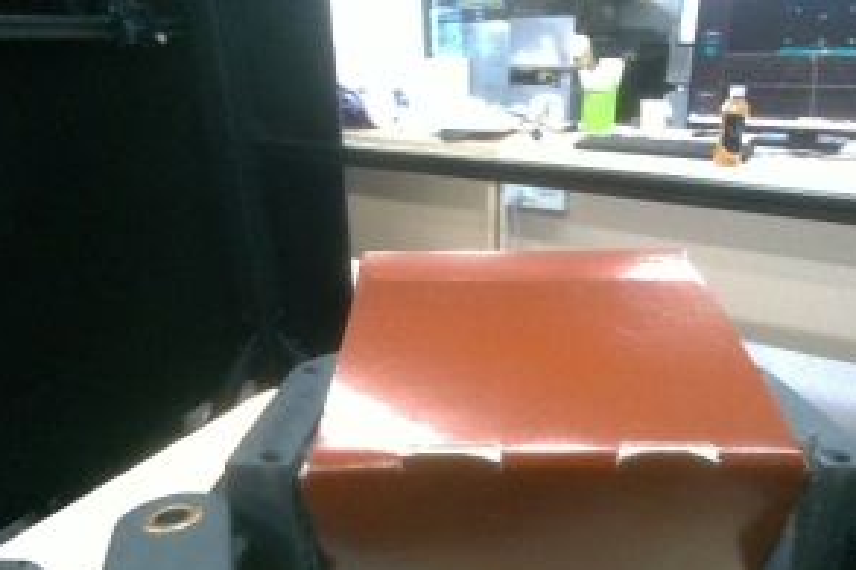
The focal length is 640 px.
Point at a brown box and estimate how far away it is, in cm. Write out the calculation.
Pixel: (556, 463)
Edge pixels: (305, 476), (801, 476)
Apparent size = 801 - 305 = 496 px
Actual size ≈ 5.5 cm
Distance = focal length × actual size / apparent size = 640 × 5.5 / 496 = 7.1 cm
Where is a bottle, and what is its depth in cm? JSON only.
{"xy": [728, 147], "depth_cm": 138.1}
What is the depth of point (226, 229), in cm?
150.7
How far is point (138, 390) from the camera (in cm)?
141.8
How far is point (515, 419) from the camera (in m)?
0.073
